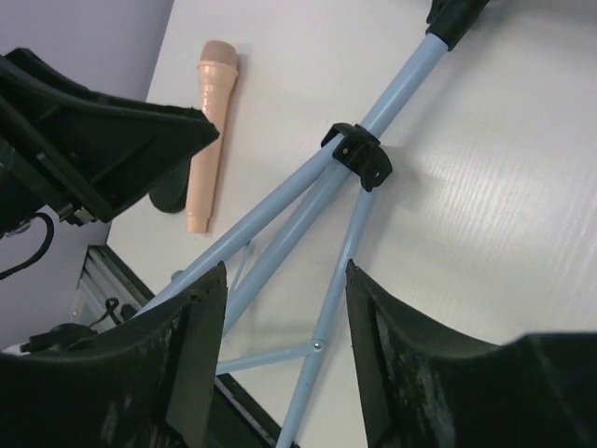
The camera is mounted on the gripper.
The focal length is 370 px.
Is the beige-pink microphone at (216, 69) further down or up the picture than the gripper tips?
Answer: up
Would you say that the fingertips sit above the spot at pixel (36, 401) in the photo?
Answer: yes
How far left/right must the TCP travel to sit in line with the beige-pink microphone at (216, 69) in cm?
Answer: left: 9
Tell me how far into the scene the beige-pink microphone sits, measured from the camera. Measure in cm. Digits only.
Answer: 43
